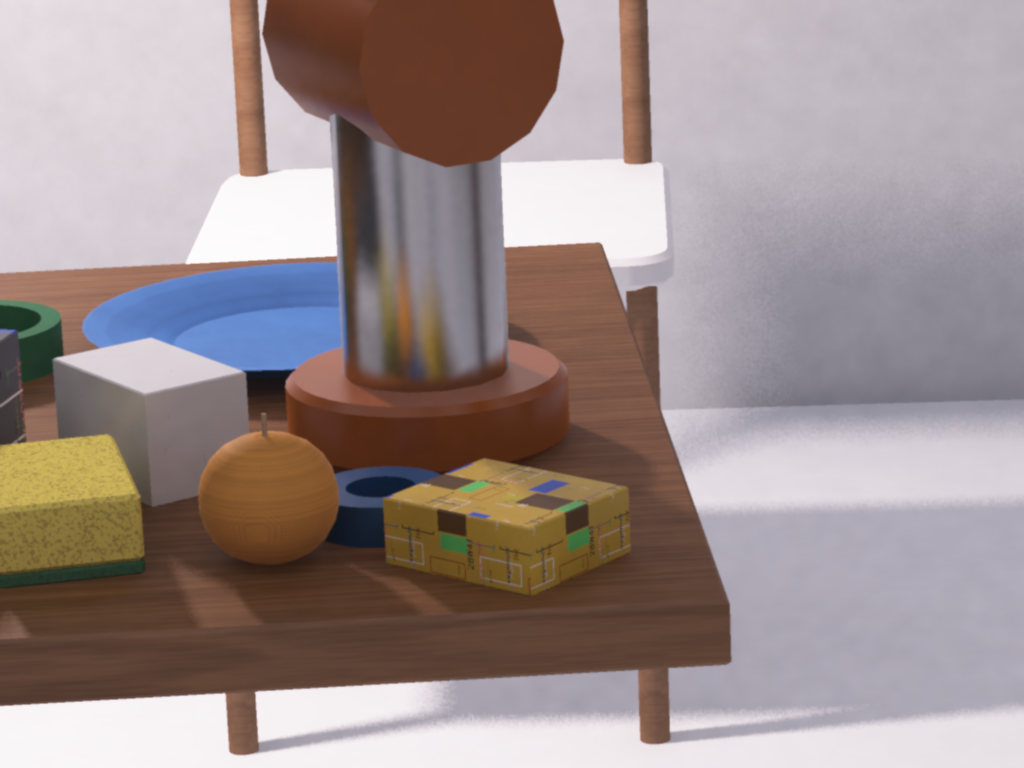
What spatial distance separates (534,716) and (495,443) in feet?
5.687

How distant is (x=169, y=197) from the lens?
436.7 cm

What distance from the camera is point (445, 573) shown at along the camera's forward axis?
1.599 meters

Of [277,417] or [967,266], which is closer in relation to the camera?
[277,417]

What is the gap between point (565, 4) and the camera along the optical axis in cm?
429.1

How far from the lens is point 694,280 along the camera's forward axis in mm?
4377

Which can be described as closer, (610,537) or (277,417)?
(610,537)

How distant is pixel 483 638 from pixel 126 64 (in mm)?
2844

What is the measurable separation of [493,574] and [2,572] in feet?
0.709

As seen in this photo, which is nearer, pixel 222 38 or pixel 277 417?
pixel 277 417

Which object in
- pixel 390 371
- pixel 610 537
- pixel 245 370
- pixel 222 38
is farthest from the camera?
pixel 222 38

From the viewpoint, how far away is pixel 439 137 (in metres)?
1.707

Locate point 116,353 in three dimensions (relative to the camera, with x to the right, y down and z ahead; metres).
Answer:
(-0.190, -0.015, 1.769)

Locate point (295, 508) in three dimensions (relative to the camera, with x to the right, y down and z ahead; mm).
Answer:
(-94, 54, 1599)

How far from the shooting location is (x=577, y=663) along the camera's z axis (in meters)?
1.562

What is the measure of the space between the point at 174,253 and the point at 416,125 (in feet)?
8.890

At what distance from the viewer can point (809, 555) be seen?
387.6cm

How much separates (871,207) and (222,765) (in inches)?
52.13

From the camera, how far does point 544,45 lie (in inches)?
67.73

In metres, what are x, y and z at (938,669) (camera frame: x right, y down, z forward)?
(0.410, 0.274, 3.532)

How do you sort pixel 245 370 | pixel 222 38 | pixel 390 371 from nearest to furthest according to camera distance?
pixel 390 371 → pixel 245 370 → pixel 222 38

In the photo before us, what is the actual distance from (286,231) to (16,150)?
1.041 m

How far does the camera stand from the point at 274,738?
3.424 m
